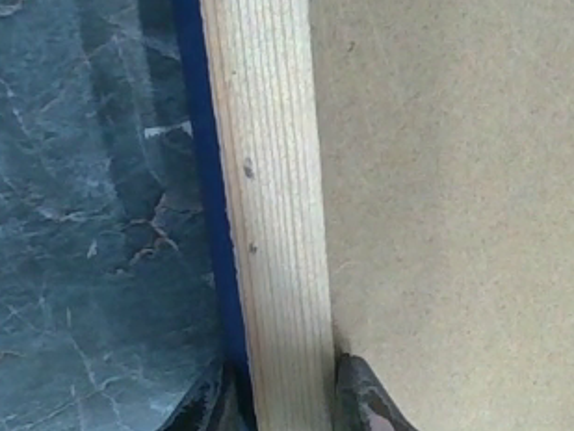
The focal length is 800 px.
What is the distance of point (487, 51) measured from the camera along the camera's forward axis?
0.446ft

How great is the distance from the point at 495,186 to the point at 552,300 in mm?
32

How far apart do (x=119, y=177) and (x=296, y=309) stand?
0.035 metres

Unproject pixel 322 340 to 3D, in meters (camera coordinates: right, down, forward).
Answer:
(0.006, 0.022, 0.136)

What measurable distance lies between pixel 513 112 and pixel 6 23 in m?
0.084

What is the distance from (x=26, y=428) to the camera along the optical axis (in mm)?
140

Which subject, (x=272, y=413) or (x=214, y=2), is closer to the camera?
(x=214, y=2)

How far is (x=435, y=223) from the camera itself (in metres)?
0.146

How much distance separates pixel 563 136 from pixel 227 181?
0.069 meters

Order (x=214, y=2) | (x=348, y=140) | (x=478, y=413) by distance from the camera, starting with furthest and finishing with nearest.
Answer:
(x=478, y=413) → (x=348, y=140) → (x=214, y=2)

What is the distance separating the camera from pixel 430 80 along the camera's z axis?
134 mm

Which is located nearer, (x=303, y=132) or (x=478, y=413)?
(x=303, y=132)

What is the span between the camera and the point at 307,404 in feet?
0.459

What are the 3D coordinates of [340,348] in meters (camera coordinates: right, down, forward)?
(0.010, 0.025, 0.149)

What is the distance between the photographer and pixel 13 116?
11.9cm

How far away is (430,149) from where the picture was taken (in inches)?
5.49

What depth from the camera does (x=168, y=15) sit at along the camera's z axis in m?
0.122

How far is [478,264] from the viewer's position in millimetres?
153

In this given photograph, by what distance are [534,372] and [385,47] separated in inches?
3.25

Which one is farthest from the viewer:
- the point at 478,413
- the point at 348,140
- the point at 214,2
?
the point at 478,413

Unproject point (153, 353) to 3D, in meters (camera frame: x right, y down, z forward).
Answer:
(-0.024, 0.025, 0.143)

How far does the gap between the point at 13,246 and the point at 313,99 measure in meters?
0.052
